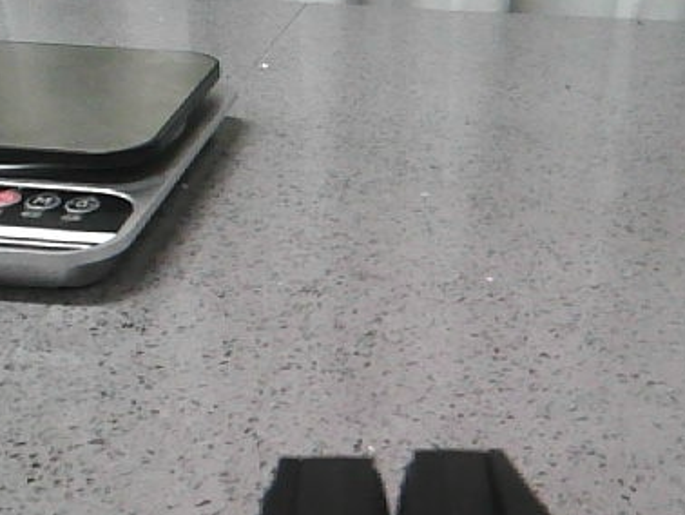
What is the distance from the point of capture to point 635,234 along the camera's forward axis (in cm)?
36.7

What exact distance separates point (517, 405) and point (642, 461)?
0.04 meters

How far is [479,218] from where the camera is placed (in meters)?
0.38

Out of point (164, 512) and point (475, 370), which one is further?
point (475, 370)

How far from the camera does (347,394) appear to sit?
26.5 centimetres

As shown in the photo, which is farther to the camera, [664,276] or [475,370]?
[664,276]

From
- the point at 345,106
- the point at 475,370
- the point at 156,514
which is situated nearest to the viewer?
the point at 156,514

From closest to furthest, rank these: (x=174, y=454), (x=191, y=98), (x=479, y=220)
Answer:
(x=174, y=454) < (x=479, y=220) < (x=191, y=98)

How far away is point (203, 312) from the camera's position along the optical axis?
30.7cm

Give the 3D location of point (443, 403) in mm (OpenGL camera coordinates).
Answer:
(30, -43, -262)

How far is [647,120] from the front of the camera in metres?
0.50

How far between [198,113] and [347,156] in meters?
0.07

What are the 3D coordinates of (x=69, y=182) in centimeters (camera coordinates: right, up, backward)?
(-10.4, 2.9, -34.8)

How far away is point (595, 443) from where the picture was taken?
246mm

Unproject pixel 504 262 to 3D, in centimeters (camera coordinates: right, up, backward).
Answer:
(6.3, -0.2, -34.3)

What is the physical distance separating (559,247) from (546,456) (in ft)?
0.43

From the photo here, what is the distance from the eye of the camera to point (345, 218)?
0.38 meters

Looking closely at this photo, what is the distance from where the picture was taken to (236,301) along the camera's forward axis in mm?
313

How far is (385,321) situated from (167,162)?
0.13 metres

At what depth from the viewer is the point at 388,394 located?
0.871 feet

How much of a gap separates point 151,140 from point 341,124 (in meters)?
0.15

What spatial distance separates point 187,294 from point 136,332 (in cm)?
2.9

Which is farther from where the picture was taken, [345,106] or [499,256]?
[345,106]
